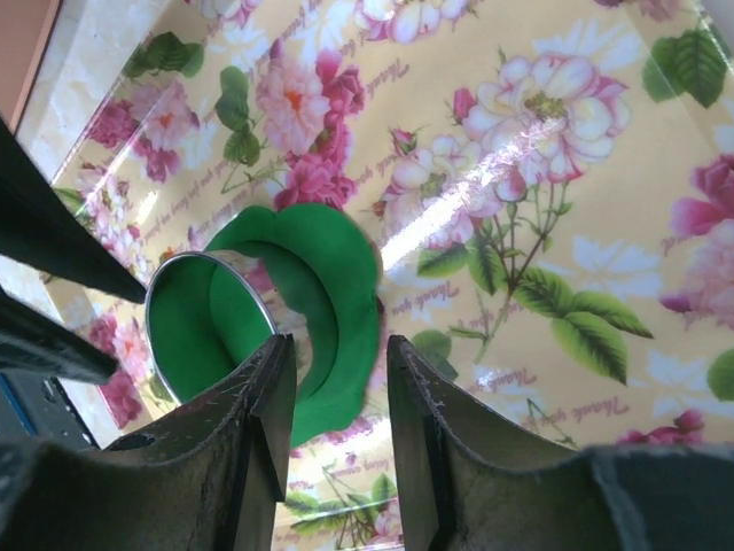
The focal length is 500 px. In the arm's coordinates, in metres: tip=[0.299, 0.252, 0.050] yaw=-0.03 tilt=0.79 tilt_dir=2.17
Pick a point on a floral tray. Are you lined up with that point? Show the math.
Floral tray: at (541, 142)
Going straight down, the gripper lands at: (384, 318)
Error right in the picture ~ 0.047 m
Error up in the picture ~ 0.060 m
Picture right, in the arm's axes = (cos(yaw), sin(yaw)) = (cos(-0.03), sin(-0.03)) = (1.000, -0.030)
Picture up, in the arm's axes = (-sin(yaw), cos(yaw)) = (0.030, 1.000)
Move = error right * picture right + error up * picture up = 0.047 * (1.000, -0.030) + 0.060 * (0.030, 1.000) = (0.049, 0.059) m
New position = tip + move = (0.299, 0.252) + (0.049, 0.059) = (0.348, 0.311) m
Distance to move = sqrt(0.049**2 + 0.059**2) = 0.077 m
Lined up (within 0.02 m)? 0.077 >= 0.02, so no
